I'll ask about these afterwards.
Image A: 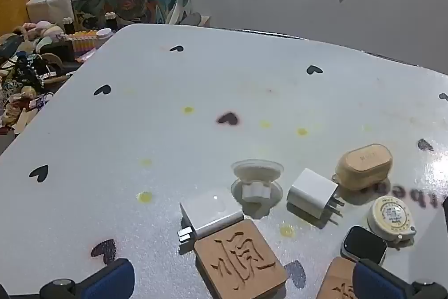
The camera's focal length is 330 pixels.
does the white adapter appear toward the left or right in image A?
right
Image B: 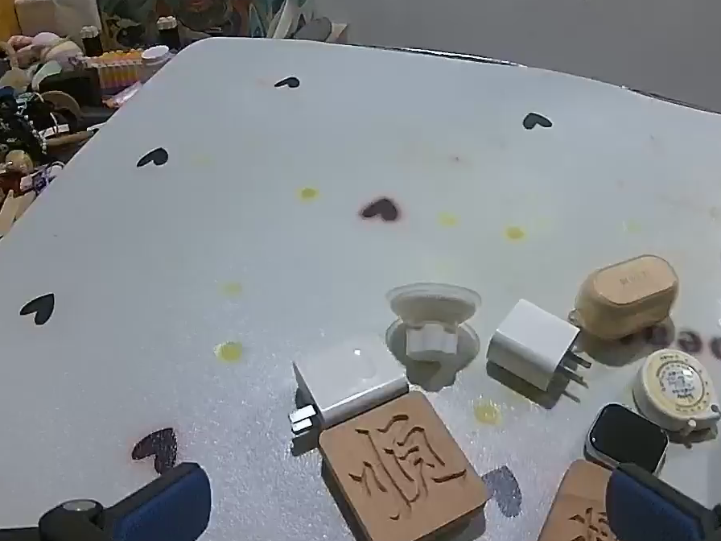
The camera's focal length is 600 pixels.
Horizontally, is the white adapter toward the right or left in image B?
right
